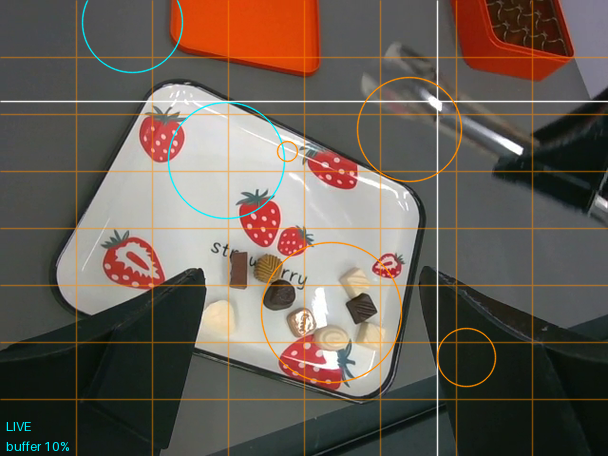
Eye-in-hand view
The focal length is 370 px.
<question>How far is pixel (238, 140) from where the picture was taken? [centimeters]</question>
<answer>42.0 cm</answer>
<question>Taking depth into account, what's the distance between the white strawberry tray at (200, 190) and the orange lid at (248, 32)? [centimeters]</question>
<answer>22.0 cm</answer>
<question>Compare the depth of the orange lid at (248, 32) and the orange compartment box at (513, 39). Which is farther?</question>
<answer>the orange compartment box</answer>
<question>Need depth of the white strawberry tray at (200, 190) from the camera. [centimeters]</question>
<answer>39.2 cm</answer>
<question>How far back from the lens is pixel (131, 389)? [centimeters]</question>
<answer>9.0 cm</answer>
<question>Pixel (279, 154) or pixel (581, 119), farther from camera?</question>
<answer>pixel (279, 154)</answer>
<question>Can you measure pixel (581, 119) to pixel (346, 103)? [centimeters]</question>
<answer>27.4 cm</answer>
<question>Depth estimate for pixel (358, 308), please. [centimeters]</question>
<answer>40.9 cm</answer>
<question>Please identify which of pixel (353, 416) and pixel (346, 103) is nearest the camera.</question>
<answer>pixel (353, 416)</answer>
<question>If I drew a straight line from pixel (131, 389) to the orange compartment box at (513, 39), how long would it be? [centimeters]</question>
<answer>70.6 cm</answer>
